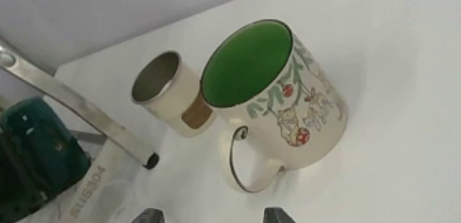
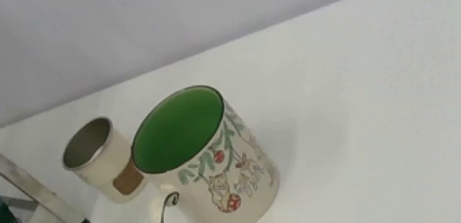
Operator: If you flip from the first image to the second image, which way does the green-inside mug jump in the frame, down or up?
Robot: Down.
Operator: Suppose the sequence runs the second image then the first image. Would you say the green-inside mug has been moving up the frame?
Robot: Yes.
